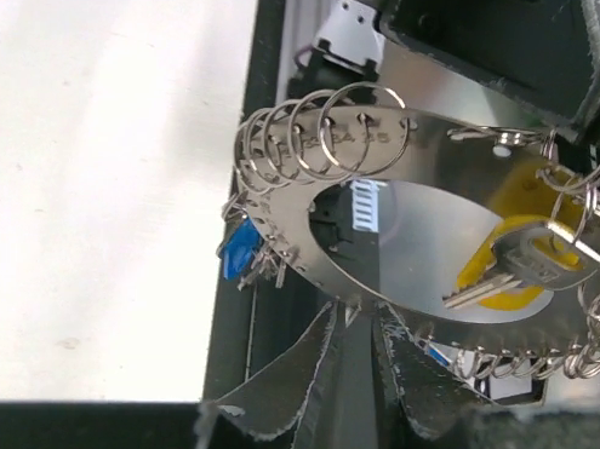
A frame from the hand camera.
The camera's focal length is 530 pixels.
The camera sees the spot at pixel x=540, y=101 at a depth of 11 cm.
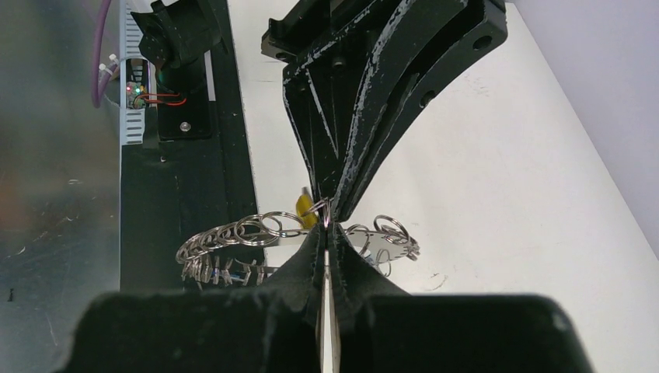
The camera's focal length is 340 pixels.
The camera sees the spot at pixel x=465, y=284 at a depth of 49 cm.
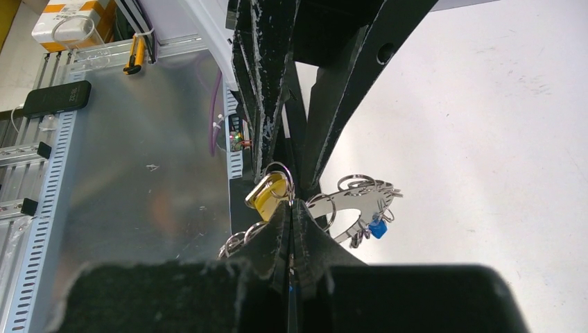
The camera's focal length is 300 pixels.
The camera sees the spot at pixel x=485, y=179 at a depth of 52 cm.
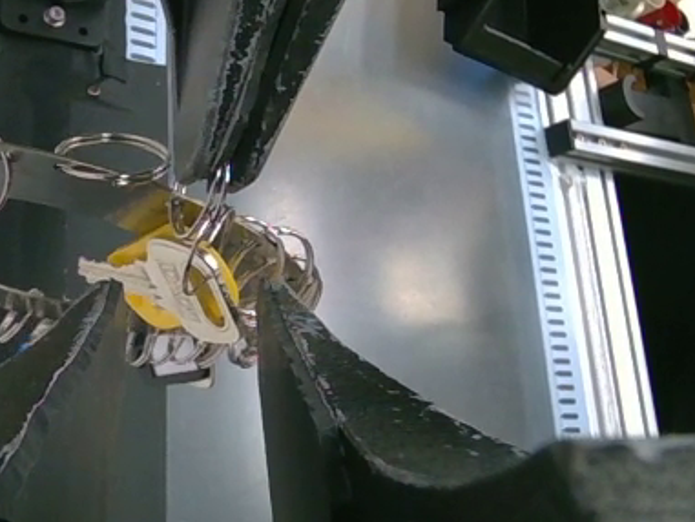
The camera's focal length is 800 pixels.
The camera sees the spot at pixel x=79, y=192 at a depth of 15 cm.
